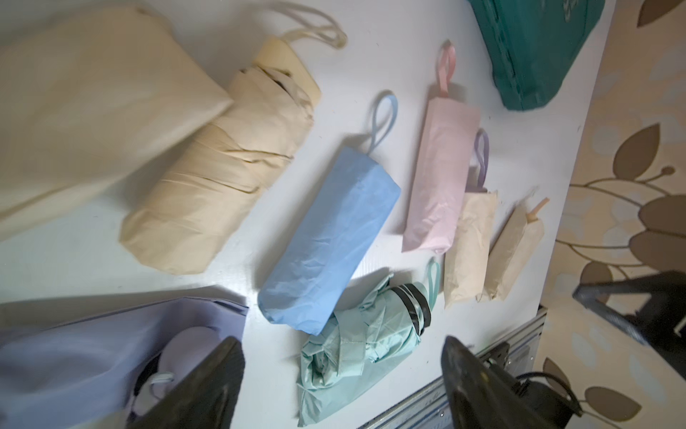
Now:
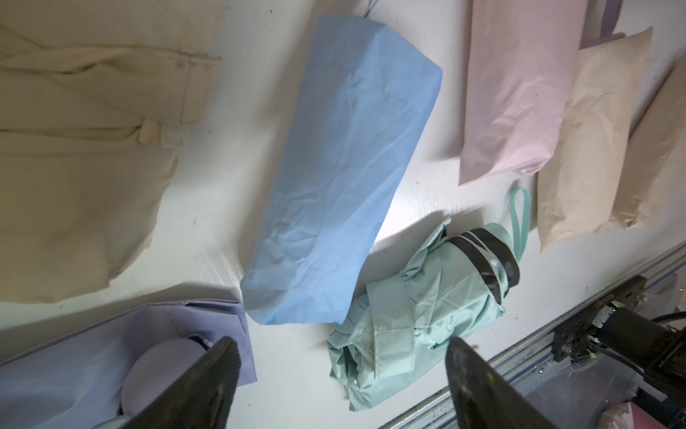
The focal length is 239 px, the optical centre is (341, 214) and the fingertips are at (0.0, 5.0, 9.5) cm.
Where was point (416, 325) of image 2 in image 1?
[367, 340]
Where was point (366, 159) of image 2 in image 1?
[358, 226]
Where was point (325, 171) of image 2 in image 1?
[337, 229]
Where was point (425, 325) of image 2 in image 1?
[373, 341]
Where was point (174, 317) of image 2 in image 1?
[200, 311]
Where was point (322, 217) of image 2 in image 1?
[329, 254]
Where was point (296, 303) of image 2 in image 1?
[301, 308]
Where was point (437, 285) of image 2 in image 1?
[382, 315]
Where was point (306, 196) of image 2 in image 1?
[322, 240]
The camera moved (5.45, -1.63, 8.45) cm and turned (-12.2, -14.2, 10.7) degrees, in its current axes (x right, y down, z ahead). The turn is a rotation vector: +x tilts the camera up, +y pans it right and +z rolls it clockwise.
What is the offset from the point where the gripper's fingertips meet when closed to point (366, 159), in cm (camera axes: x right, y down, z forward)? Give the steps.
Match in image 1: (358, 226)
Lens distortion: small
Without the rotation = (358, 226) rotated by (12.2, 14.2, -10.7) degrees = (418, 165)
Disparity in x = 418 − 366 = 52 px
Pixels from centre = 418 − 341 = 77 px
Depth = (focal length × move right − pixels from centre × move ahead) ÷ disparity = (239 × 5.45 − 77 × 8.45) ÷ 52 = (1302.55 − 650.65) ÷ 52 = 651.9 ÷ 52 = 12.5 cm
Right of the camera ≈ 1.3 cm
Down from the camera ≈ -2.7 cm
From the fingertips = (right, down, depth) − fingertips = (1.3, -2.7, 12.5) − (0.0, 5.0, 9.5) = (1.3, -7.7, 3.0) cm
Between the fingers? no
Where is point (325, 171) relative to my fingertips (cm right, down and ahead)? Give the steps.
Match in image 1: (337, 229)
Lens distortion: small
Without the rotation = (337, 229) rotated by (12.2, 14.2, -10.7) degrees = (395, 172)
Disparity in x = 395 − 325 = 70 px
Pixels from centre = 395 − 341 = 54 px
Depth = (focal length × move right − pixels from centre × move ahead) ÷ disparity = (239 × 5.45 − 54 × 8.45) ÷ 70 = (1302.55 − 456.3) ÷ 70 = 846.25 ÷ 70 = 12.1 cm
Right of the camera ≈ -0.8 cm
Down from the camera ≈ -2.0 cm
From the fingertips = (right, down, depth) − fingertips = (-0.8, -2.0, 12.1) − (0.0, 5.0, 9.5) = (-0.8, -7.0, 2.6) cm
Between the fingers? no
